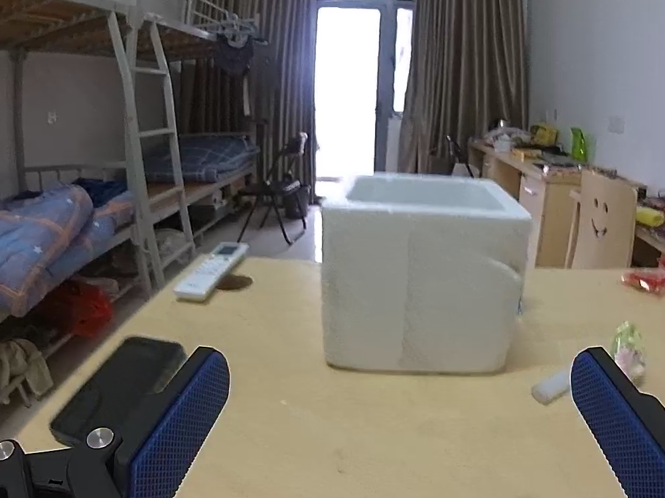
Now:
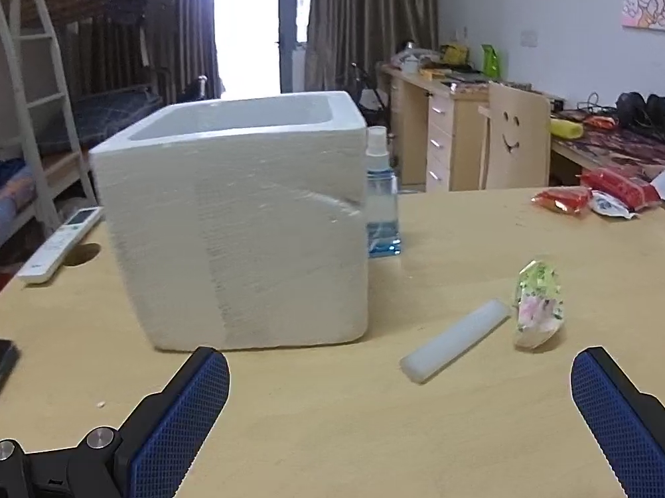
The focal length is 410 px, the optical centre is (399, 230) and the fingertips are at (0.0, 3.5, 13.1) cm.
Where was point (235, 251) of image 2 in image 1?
[426, 296]
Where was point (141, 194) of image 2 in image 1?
[360, 245]
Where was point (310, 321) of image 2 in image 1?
[466, 355]
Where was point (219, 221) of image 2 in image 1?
[420, 273]
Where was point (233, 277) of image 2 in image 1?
[418, 315]
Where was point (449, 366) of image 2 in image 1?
[563, 394]
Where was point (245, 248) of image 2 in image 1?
[435, 294]
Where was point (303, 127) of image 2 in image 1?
[491, 213]
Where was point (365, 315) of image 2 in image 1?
[504, 355]
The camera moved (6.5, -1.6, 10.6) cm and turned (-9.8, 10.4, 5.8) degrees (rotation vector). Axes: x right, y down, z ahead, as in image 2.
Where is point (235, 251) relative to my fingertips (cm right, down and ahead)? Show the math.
Match in image 1: (426, 296)
Lens distortion: too large to triangulate
Estimated depth ≈ 24.1 cm
Right of the camera ≈ -10.2 cm
Down from the camera ≈ 1.3 cm
Offset = (right, down, depth) - fingertips = (-10.2, 1.3, 24.1) - (0.0, 3.5, 13.1) = (-10.2, -2.2, 11.0) cm
Between the fingers? no
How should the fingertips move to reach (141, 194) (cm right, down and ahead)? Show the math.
Match in image 1: (360, 245)
Lens distortion: too large to triangulate
Estimated depth ≈ 21.1 cm
Right of the camera ≈ -15.6 cm
Down from the camera ≈ -2.2 cm
Offset = (right, down, depth) - fingertips = (-15.6, -2.2, 21.1) - (0.0, 3.5, 13.1) = (-15.6, -5.7, 8.0) cm
Between the fingers? no
